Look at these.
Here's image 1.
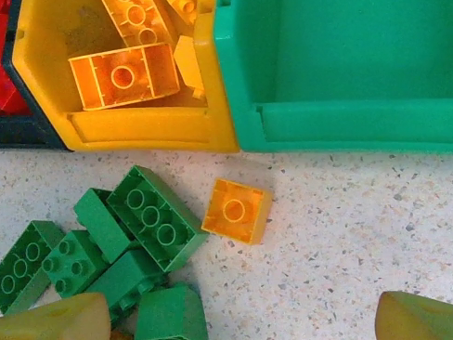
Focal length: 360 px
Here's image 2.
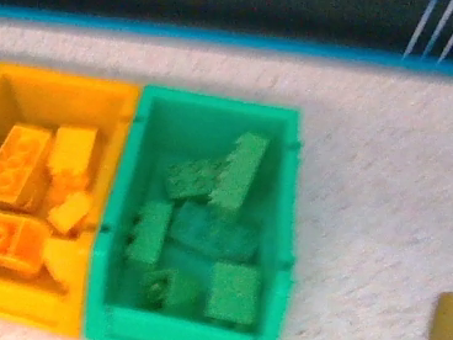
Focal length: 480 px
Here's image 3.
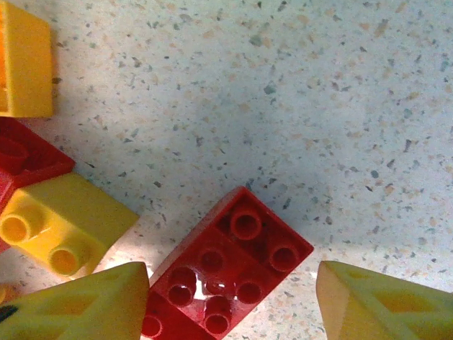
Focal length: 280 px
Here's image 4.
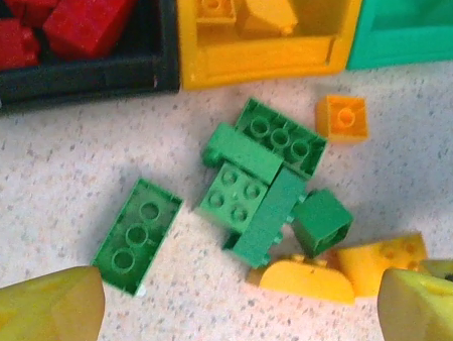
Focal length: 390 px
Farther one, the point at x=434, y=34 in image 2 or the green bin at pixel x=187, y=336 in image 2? The point at x=434, y=34 in image 2 lies farther out.
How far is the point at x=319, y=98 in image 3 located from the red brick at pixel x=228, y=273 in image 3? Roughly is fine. I get 0.07 m.
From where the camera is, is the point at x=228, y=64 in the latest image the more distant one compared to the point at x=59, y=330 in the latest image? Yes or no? Yes
